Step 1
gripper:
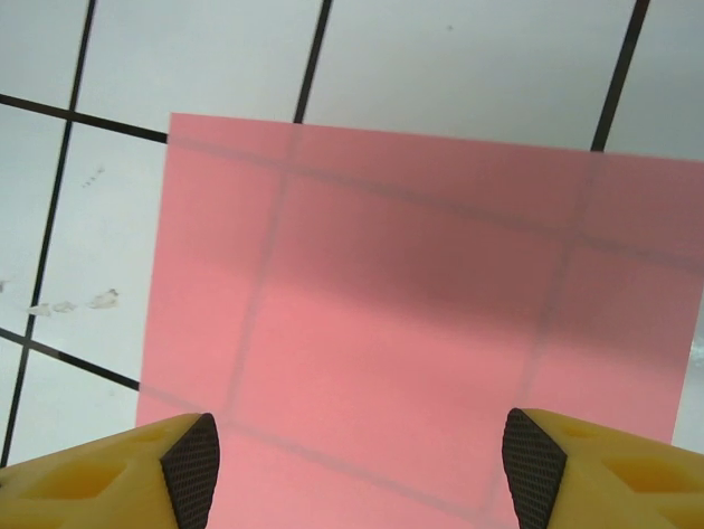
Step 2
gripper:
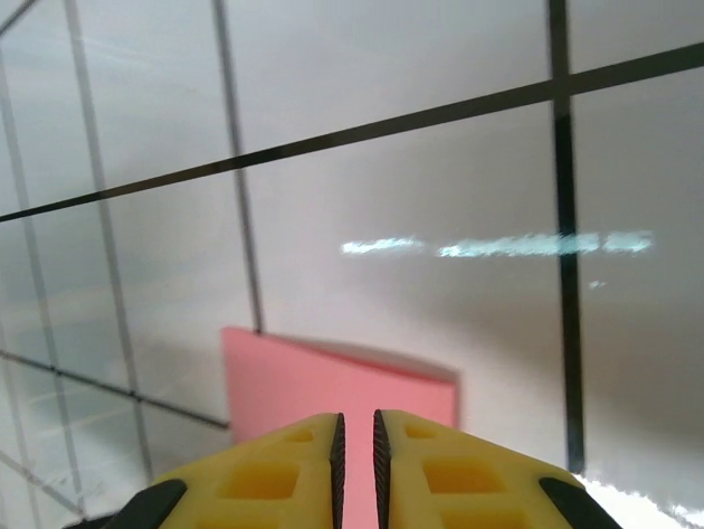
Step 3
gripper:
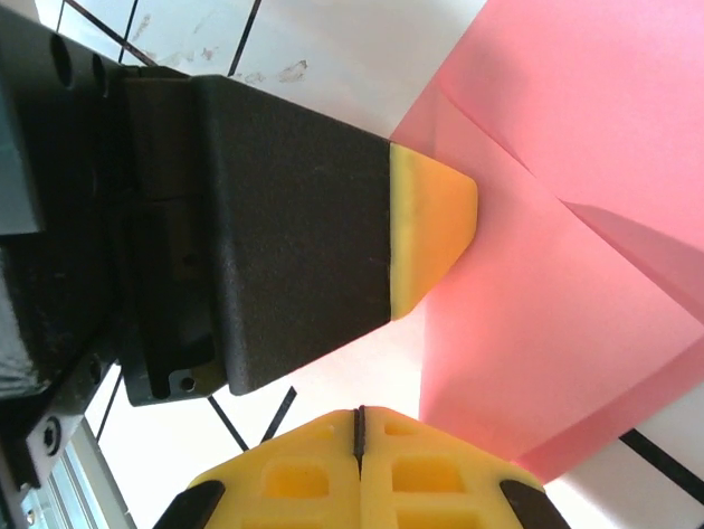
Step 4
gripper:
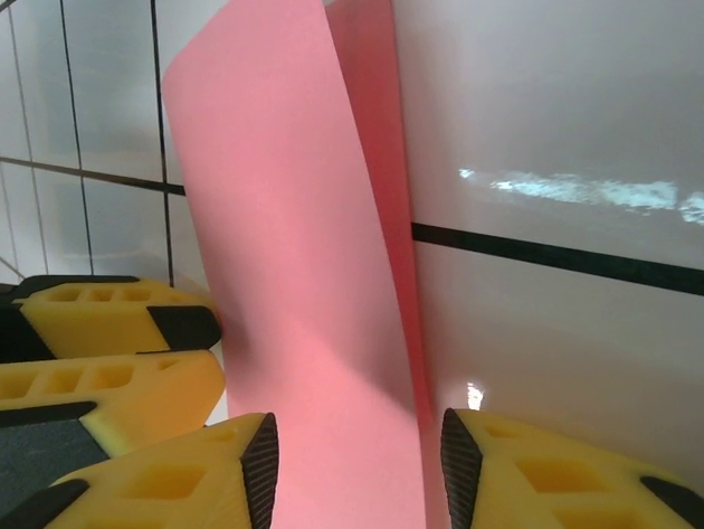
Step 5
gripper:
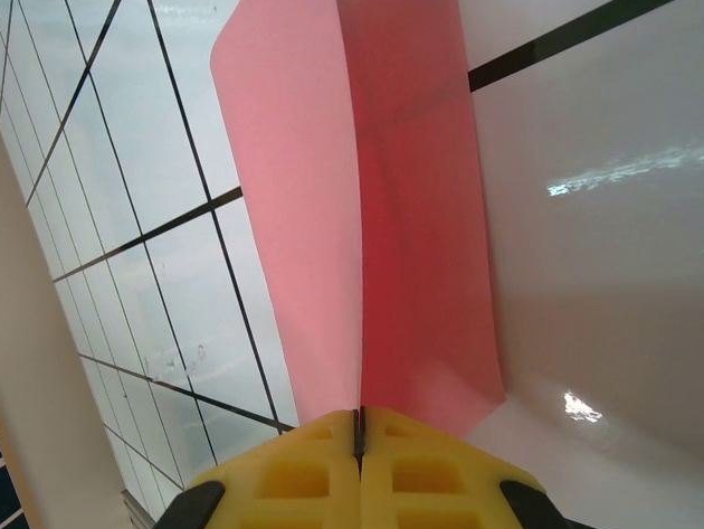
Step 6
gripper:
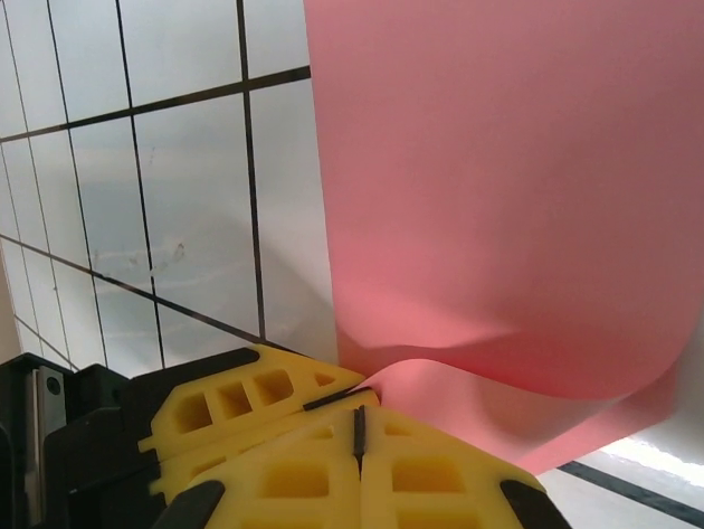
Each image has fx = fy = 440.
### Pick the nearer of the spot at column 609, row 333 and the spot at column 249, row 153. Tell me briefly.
Closer: the spot at column 609, row 333

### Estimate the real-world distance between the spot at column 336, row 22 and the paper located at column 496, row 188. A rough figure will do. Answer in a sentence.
My estimate is 69 mm.

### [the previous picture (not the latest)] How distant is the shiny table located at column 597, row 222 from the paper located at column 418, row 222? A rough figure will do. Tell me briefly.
Roughly 36 mm.

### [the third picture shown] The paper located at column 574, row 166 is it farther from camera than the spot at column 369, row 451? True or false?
True

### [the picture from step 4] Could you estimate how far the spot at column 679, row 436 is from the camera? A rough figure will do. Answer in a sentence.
I'd say 72 mm.

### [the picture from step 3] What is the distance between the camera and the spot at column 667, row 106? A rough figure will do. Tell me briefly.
Estimated at 91 mm.

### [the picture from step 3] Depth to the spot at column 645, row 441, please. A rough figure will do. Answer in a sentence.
I'd say 92 mm.

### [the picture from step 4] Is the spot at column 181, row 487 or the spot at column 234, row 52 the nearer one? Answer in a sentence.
The spot at column 181, row 487 is nearer.

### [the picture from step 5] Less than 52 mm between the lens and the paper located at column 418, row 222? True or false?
False

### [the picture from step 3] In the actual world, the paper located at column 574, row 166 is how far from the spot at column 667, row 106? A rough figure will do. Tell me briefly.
Somewhere around 20 mm.

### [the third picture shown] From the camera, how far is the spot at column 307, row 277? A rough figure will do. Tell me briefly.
Roughly 82 mm from the viewpoint.

